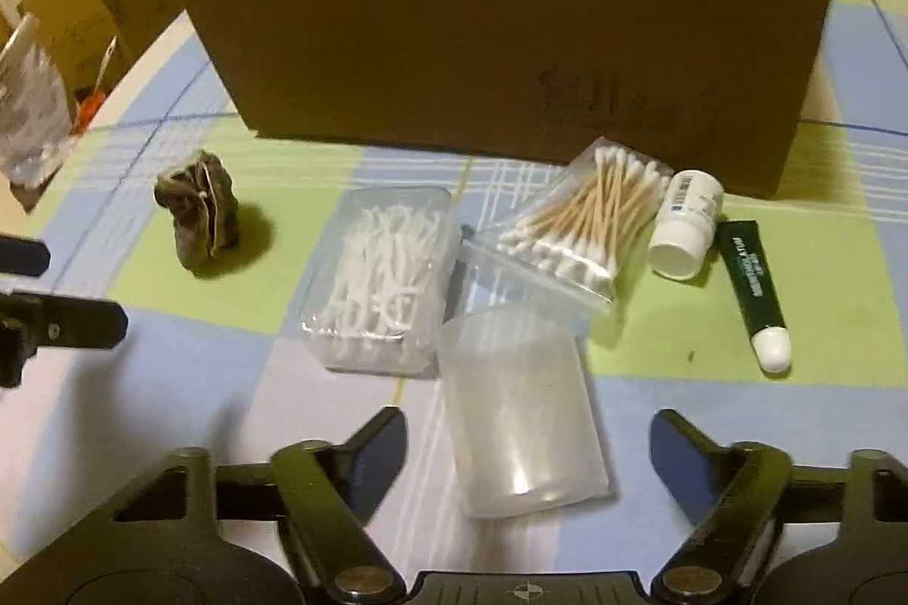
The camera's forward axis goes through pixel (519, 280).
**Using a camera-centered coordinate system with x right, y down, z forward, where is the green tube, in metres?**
(0.096, -0.020, 0.243)

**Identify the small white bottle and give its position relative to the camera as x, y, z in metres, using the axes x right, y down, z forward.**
(0.069, -0.029, 0.232)

